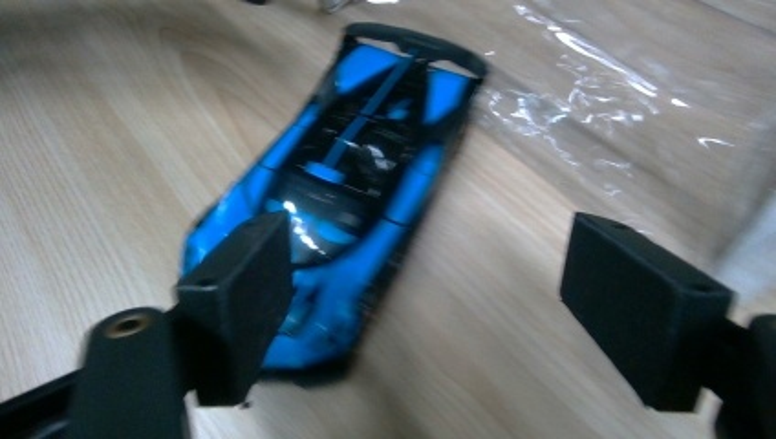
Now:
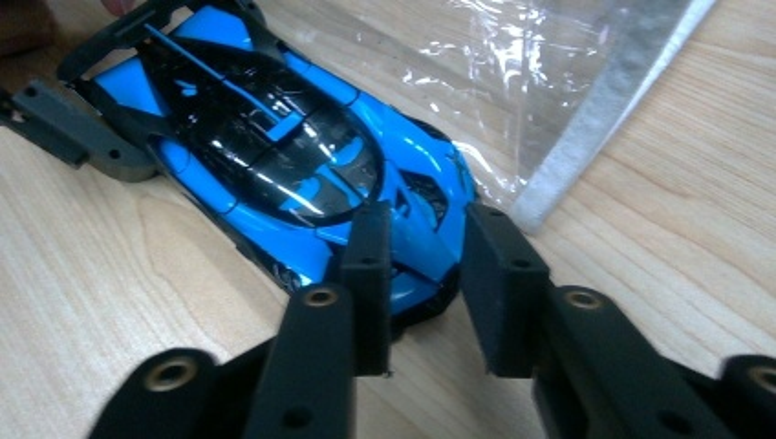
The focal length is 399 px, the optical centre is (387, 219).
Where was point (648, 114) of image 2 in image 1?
out of view
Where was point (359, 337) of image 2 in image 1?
on the gripper
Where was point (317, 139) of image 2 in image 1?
moved
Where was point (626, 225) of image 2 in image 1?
out of view
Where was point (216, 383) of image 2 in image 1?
on the gripper
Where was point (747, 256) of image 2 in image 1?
out of view
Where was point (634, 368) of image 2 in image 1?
on the gripper
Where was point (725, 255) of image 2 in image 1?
out of view
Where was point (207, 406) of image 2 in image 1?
on the gripper
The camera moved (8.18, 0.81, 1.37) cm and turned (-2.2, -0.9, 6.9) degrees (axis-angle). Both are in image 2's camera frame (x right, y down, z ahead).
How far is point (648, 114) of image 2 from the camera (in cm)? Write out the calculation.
Same point in image 1: out of view, so can't triangulate
Estimated depth ~ 15.5 cm
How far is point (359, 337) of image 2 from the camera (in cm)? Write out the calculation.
Same point in image 1: it moves with the camera, so can't triangulate
Estimated depth ~ 7.4 cm
